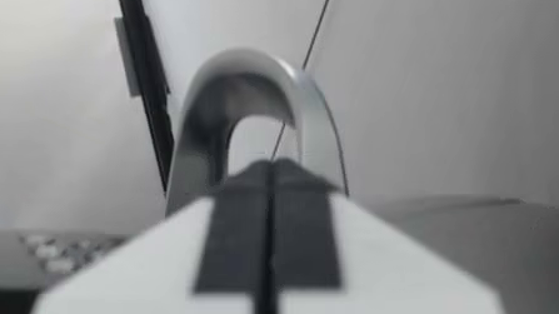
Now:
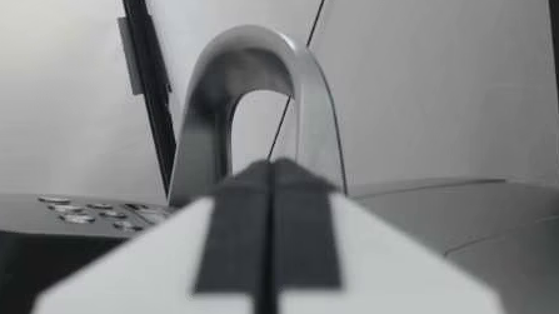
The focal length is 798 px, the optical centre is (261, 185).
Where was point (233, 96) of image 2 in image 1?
[229, 121]
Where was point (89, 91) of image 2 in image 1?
[85, 94]
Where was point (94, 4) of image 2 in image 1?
[90, 5]
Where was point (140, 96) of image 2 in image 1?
[138, 99]
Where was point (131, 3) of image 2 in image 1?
[128, 3]
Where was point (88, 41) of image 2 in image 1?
[83, 43]
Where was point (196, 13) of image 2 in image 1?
[195, 15]
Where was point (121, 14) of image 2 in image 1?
[118, 14]
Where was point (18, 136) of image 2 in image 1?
[12, 141]
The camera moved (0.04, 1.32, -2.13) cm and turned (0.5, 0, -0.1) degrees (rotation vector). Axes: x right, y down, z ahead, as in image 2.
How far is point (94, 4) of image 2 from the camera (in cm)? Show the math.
Same point in image 1: (90, 5)
Lens distortion: small
Without the rotation = (90, 5) rotated by (-0.5, 0, 0.1) degrees = (91, 12)
Parallax in y = 12 - 4 = 8 px, too small to triangulate
Depth ≈ 89.3 cm
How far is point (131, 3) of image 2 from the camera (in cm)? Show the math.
Same point in image 1: (128, 3)
Lens distortion: small
Without the rotation = (128, 3) rotated by (-0.5, 0, 0.1) degrees = (129, 10)
Parallax in y = 10 - 3 = 7 px, too small to triangulate
Depth ≈ 86.7 cm
